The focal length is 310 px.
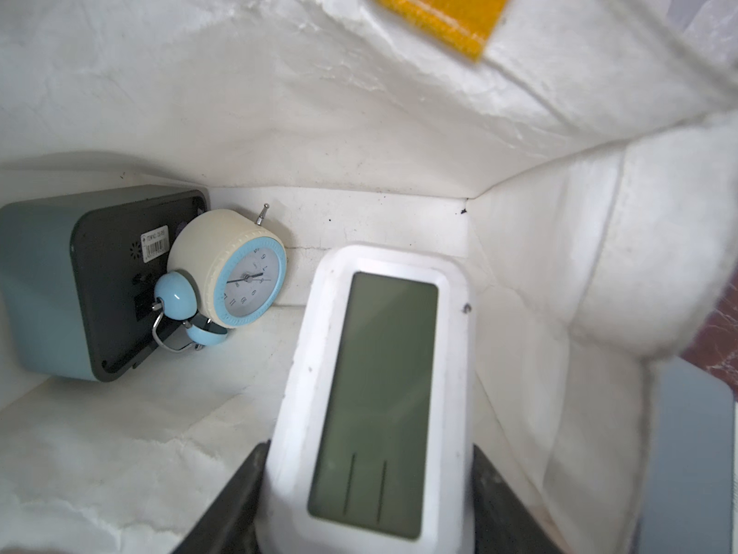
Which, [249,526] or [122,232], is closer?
[249,526]

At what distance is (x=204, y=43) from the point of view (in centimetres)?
10.4

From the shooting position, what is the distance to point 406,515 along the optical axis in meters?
0.074

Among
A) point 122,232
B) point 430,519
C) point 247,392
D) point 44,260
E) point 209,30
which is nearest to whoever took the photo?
point 430,519

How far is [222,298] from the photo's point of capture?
0.757 ft

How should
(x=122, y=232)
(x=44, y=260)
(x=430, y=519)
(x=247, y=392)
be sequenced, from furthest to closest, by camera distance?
(x=247, y=392) > (x=122, y=232) > (x=44, y=260) > (x=430, y=519)

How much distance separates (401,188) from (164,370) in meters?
0.231

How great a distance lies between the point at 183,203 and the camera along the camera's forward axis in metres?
0.243

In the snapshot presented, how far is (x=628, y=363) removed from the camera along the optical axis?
0.286 feet

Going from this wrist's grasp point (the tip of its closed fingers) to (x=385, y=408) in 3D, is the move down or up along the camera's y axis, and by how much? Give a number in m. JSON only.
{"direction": "up", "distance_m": 0.018}

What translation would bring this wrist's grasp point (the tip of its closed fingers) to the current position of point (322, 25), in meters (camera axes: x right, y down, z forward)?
(-0.013, -0.125, 0.003)

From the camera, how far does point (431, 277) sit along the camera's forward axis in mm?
100

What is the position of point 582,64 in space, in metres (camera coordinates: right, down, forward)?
(0.053, -0.049, 0.079)

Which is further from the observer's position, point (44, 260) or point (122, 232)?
point (122, 232)

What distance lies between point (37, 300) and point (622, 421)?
25.8cm

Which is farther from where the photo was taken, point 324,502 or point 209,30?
point 209,30

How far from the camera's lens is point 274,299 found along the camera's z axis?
28.6 cm

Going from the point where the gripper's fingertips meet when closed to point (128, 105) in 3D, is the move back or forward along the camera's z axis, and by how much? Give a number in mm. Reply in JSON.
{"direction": "forward", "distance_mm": 30}

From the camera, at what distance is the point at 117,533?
0.139 meters

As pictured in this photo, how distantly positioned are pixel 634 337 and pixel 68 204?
253 mm

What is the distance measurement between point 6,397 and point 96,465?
66mm

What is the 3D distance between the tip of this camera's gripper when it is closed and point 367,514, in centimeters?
2.1

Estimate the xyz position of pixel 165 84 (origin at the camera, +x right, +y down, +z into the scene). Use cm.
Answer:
(-7.9, -7.0, 12.0)

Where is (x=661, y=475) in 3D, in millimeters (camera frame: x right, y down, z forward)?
(147, 93, 160)

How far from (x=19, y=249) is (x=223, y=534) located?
0.183 meters

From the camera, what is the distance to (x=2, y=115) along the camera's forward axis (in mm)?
108

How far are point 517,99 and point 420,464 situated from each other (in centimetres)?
10.1
